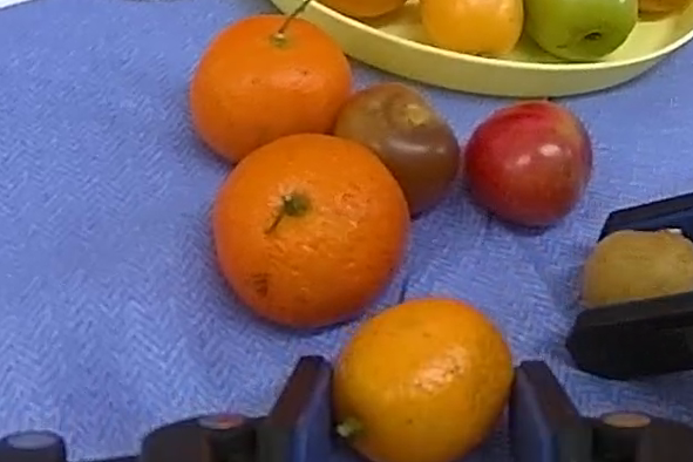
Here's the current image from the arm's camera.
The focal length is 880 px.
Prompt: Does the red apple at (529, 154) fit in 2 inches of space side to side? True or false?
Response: True

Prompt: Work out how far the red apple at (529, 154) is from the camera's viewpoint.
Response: 8.2 inches

